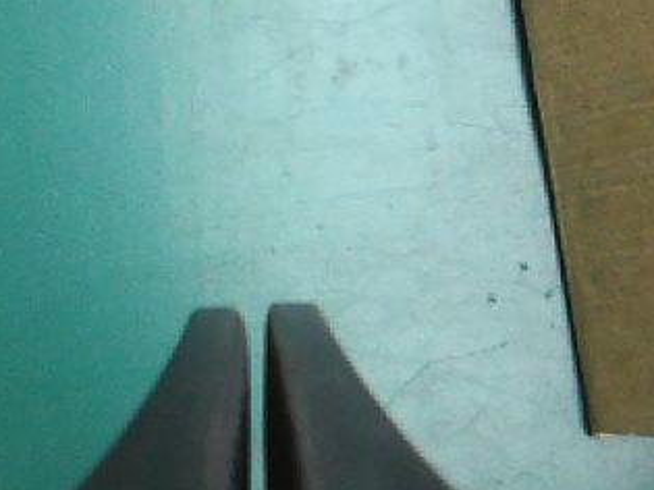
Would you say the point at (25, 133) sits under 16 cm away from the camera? no
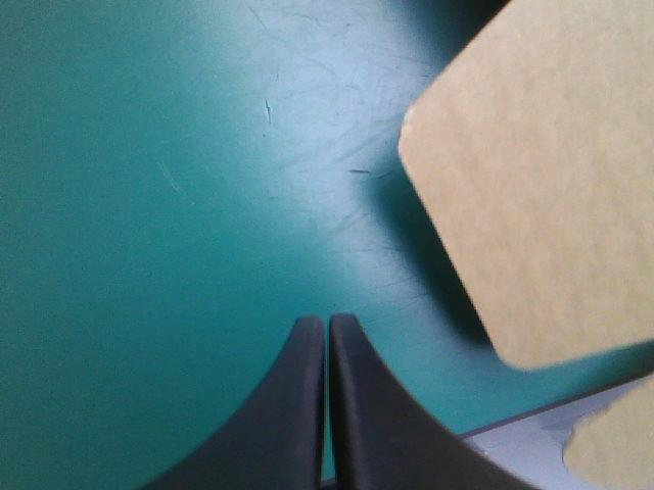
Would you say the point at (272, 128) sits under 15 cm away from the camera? no
